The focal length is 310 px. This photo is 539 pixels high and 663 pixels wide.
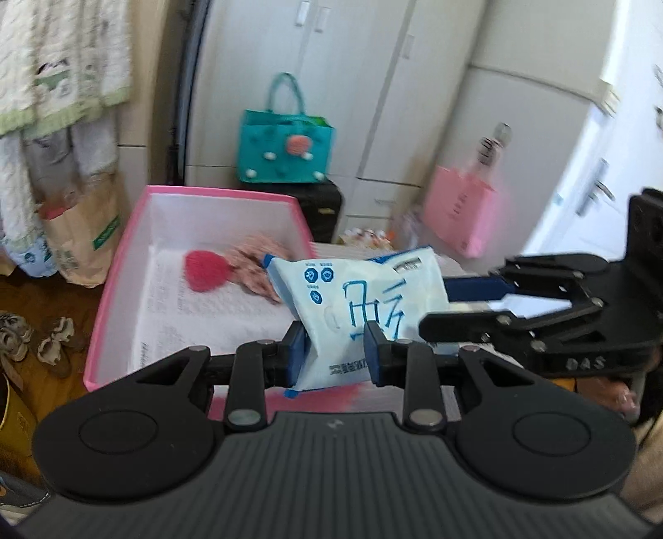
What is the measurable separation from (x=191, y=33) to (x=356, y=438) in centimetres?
121.7

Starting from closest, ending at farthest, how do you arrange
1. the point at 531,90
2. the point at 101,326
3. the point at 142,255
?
the point at 101,326 → the point at 142,255 → the point at 531,90

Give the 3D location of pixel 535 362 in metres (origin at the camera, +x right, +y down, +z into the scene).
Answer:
(0.094, 0.050, 0.116)

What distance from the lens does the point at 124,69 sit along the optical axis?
67.9 cm

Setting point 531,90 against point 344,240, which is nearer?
point 531,90

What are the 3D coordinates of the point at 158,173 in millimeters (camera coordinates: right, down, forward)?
(-750, -351, 1142)

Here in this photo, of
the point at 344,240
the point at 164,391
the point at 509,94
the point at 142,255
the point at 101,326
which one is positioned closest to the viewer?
the point at 164,391

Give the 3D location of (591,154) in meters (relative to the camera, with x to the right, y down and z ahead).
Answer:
(0.808, -0.317, 0.679)

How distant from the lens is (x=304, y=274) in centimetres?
15.9

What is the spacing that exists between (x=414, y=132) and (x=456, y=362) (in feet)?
4.238

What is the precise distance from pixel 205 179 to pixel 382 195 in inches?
30.19

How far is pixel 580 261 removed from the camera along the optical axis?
6.85 inches

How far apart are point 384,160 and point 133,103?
1.044m

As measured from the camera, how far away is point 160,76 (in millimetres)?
884

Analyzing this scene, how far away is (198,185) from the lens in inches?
41.52

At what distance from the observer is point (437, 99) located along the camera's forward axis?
3.756 ft

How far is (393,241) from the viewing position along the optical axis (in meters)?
1.465

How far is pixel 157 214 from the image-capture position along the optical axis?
1.208ft

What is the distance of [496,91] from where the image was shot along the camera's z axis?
0.971 meters

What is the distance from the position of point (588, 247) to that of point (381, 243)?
945mm

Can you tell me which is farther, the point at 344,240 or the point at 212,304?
the point at 344,240

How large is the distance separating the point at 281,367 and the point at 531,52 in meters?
1.263

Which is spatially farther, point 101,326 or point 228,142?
point 228,142
